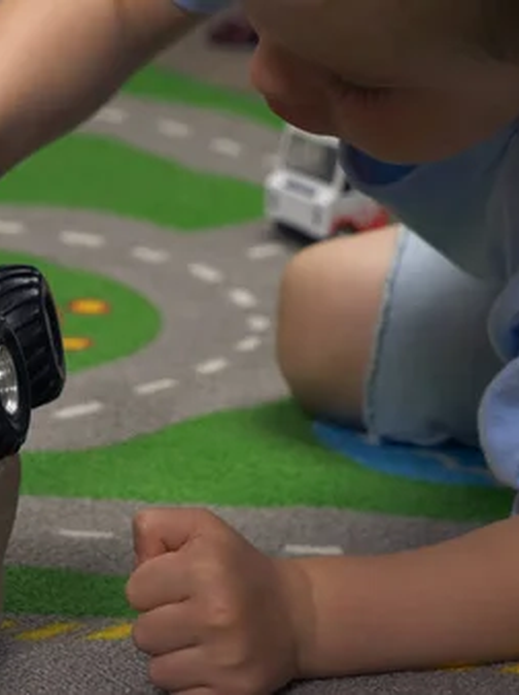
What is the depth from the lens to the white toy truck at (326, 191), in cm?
114.8
